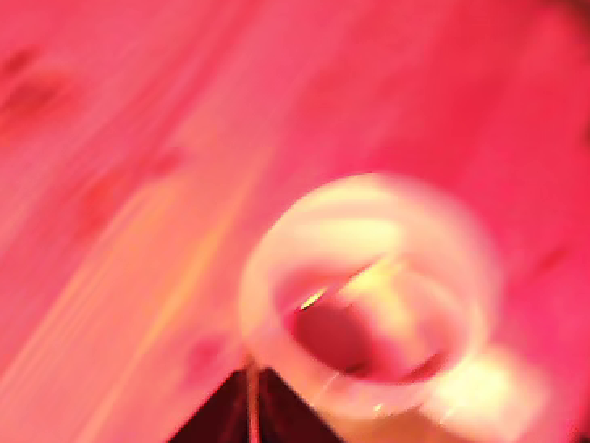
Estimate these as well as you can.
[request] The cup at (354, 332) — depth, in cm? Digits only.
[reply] 31
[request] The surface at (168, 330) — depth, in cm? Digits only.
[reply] 33
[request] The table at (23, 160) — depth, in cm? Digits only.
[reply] 37
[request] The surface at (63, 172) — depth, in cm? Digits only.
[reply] 37
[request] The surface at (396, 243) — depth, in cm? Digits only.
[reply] 29
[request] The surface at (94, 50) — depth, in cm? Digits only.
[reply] 40
